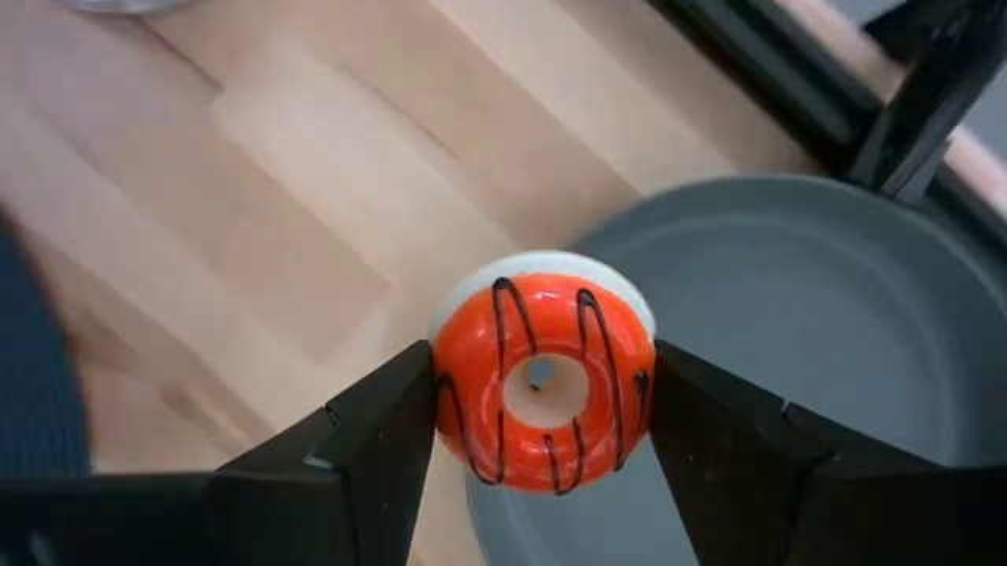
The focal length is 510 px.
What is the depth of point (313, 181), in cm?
19.3
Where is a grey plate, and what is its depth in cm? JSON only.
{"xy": [809, 285], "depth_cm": 18.6}
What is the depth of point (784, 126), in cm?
18.6
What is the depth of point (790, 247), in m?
0.184
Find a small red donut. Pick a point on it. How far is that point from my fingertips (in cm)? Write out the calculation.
Where the fingertips would meet: pixel (549, 367), depth ≈ 10.9 cm
Small red donut: pixel (543, 329), depth ≈ 9.2 cm
Forward = object depth - fingertip depth = 9.2 - 10.9 = -1.7 cm
Right of the fingertips ≈ -0.3 cm
Down from the fingertips ≈ -1.0 cm
Straight-line distance = √(forward² + right² + down²) = √((-1.7)² + (-0.3)² + (-1.0)²) = 2.0 cm
